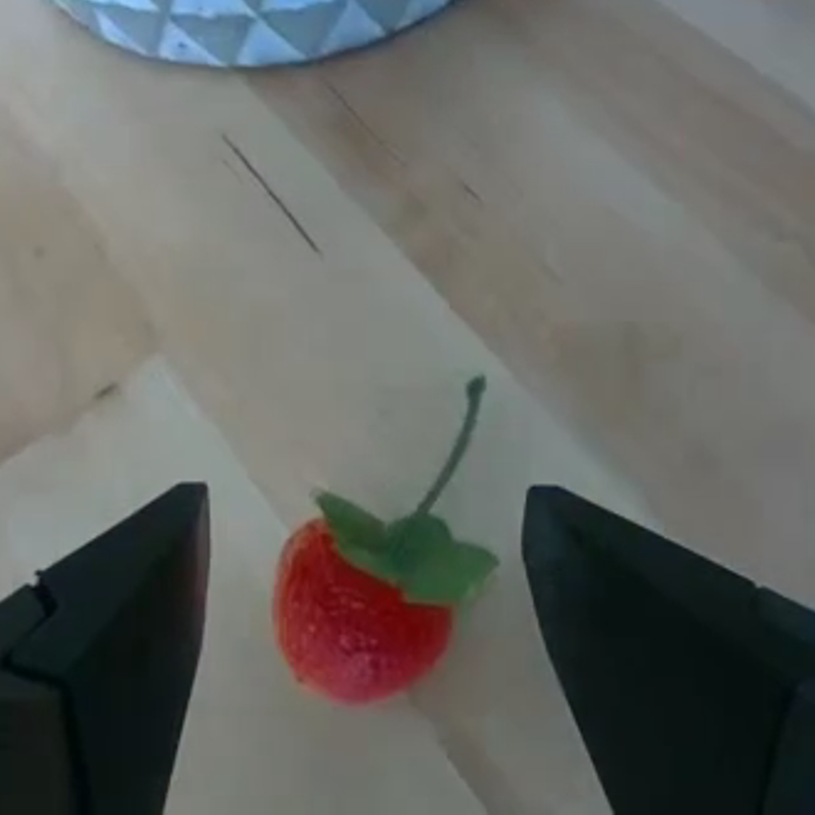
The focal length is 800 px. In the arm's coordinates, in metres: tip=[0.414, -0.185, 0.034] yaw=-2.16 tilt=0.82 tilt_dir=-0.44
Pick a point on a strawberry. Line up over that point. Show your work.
Strawberry: pixel (369, 606)
Spot straight below the gripper: (374, 535)
Gap right in the image ≈ -0.001 m
Gap up in the image ≈ -0.011 m
Image right, in the arm's axes = (cos(yaw), sin(yaw)) = (cos(-2.16), sin(-2.16)) = (-0.556, -0.831)
Image up, in the arm's axes = (-sin(yaw), cos(yaw)) = (0.831, -0.556)
Move = gap right × image right + gap up × image up = -0.001 × (-0.556, -0.831) + (-0.011) × (0.831, -0.556) = (-0.009, 0.007) m
New position = tip + move = (0.414, -0.185) + (-0.009, 0.007) = (0.405, -0.178) m
Distance to move = √((-0.009)² + 0.007²) = 0.011 m
Lined up to begin with (within 0.02 m)? 0.011 < 0.02, so yes
